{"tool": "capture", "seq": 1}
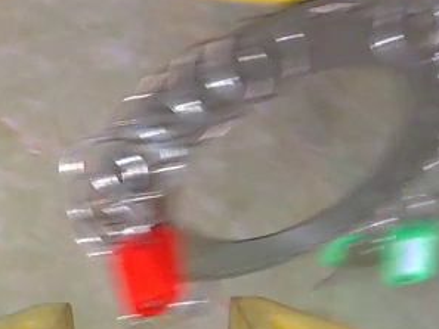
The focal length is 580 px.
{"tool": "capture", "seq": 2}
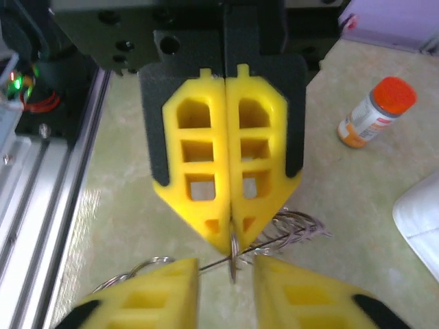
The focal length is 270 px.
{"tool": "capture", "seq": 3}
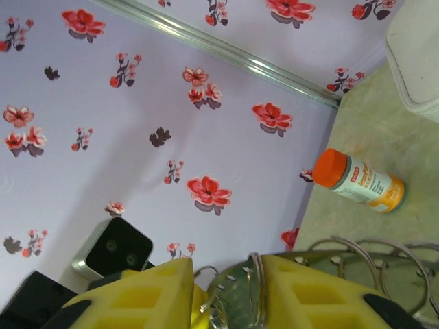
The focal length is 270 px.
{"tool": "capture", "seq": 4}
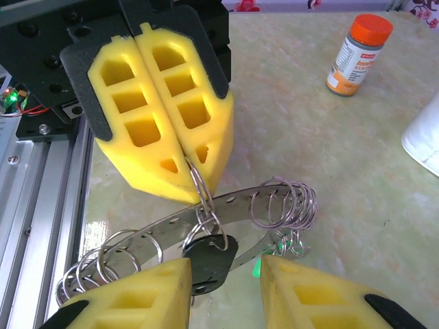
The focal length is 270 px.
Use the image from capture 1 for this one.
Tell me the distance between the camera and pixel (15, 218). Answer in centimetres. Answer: approx. 33.6 cm
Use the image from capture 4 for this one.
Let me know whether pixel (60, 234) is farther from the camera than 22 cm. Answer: yes
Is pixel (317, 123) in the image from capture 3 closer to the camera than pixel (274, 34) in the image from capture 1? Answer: no
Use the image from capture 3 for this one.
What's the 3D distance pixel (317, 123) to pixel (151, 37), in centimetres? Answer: approx. 52.7 cm
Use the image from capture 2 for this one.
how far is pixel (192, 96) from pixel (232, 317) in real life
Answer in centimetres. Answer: approx. 27.4 cm
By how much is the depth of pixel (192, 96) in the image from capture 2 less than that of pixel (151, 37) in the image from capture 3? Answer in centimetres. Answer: 66.0 cm
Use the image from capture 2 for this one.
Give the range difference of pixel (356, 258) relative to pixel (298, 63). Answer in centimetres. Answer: approx. 26.1 cm
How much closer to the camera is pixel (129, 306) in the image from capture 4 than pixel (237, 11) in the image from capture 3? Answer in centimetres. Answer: 55.7 cm
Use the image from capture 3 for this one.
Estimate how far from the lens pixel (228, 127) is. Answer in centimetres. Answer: approx. 72.6 cm
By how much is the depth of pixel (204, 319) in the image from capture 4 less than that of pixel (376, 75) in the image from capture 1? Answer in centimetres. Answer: 19.4 cm
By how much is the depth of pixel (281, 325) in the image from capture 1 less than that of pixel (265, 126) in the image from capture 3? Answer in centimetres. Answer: 65.7 cm
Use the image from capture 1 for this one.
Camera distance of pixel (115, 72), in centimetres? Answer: approx. 41.3 cm
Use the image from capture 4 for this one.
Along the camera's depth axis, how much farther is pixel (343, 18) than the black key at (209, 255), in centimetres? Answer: approx. 49.4 cm
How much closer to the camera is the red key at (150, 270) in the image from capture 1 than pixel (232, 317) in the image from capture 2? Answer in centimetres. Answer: 9.8 cm
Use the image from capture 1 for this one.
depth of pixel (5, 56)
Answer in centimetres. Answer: approx. 41.4 cm
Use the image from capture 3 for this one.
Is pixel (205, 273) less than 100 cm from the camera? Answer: yes
